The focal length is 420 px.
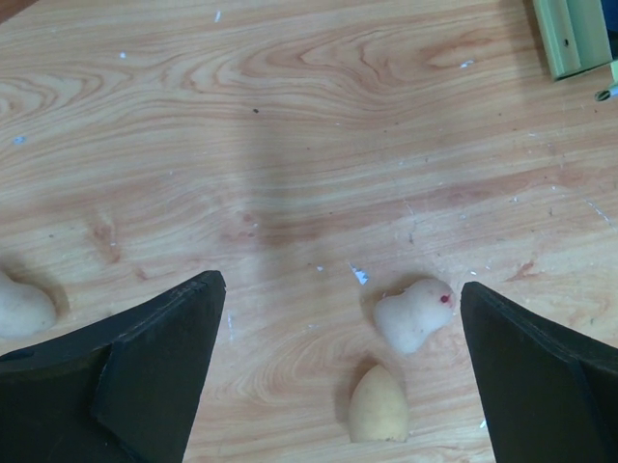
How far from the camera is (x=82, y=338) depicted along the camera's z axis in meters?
0.09

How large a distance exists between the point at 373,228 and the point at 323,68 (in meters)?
0.11

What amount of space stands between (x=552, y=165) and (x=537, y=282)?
8.3 cm

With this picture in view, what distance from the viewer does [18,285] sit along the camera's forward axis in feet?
0.86

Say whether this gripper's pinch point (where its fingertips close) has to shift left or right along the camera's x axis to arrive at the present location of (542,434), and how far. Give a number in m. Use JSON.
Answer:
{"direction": "right", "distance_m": 0.037}

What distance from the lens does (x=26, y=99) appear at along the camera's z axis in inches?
10.71

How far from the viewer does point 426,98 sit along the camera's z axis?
0.27 m

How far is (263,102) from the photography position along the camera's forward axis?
0.897 ft

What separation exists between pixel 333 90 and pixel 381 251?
111 millimetres

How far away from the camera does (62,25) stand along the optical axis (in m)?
0.27

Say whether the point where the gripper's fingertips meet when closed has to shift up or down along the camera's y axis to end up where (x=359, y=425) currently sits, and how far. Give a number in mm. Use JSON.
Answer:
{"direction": "down", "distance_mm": 101}

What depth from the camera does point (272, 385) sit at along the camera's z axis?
0.937ft

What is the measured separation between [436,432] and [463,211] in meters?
0.16

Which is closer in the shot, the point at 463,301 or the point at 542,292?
the point at 463,301

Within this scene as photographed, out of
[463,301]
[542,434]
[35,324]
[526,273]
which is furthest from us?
[526,273]

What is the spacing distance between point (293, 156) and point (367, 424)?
0.576 feet

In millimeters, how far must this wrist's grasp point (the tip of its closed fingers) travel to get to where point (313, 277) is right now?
133

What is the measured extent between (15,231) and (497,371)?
11.52 inches

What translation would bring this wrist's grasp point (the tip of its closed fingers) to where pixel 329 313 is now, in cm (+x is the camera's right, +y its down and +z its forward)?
(0.3, 3.6, 13.4)

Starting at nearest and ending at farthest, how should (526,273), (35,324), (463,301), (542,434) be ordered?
(542,434)
(463,301)
(35,324)
(526,273)

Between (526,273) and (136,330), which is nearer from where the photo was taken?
(136,330)

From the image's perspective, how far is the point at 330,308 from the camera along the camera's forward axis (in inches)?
11.12

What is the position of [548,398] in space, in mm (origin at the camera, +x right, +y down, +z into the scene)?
(49, 34, 81)

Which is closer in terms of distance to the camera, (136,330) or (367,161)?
(136,330)

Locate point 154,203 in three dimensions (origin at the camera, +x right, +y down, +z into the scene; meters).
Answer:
(-0.099, -0.018, 0.277)

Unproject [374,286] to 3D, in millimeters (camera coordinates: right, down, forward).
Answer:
(45, 38, 282)

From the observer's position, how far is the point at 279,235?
0.28 metres
